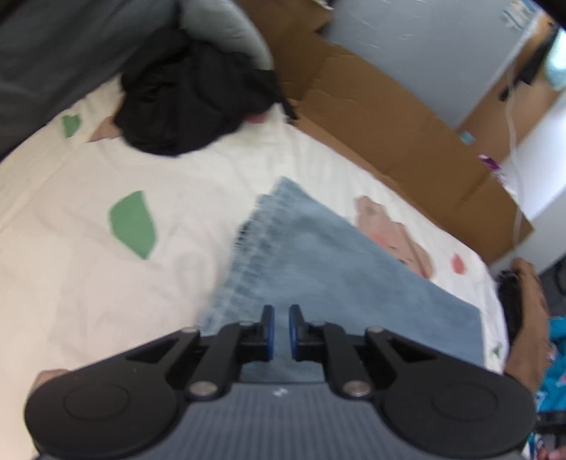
Measure the flattened brown cardboard box near (389, 134) to the grey cushion near (219, 32), straight line. Answer: Approximately 45.1 cm.
Could you tell me how far apart the cream bedsheet near (88, 283) and the surface at (109, 319) really are? Answer: The distance is about 3.9 cm.
The surface at (382, 96) and the surface at (71, 226): distance? Answer: Just about 64.5 cm.
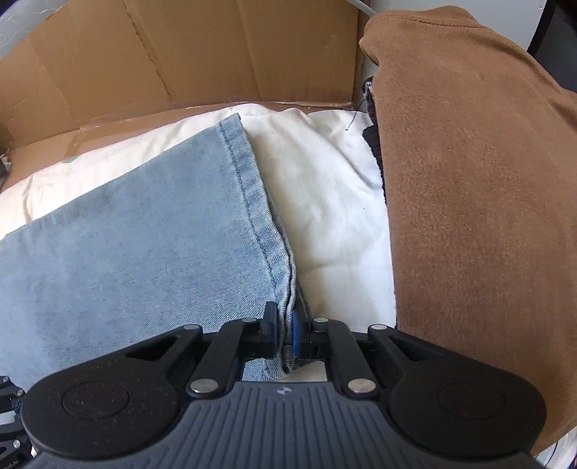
Measure the stitched hem near (249, 188) to the surface at (270, 76), straight line. Answer: Approximately 14.6 cm.
Could you tell me how far apart the white sheet near (324, 188) and the surface at (271, 320) really are? Answer: The distance is about 13.0 cm.
The surface at (137, 433) and the surface at (261, 127): distance? Answer: Just about 22.8 cm.
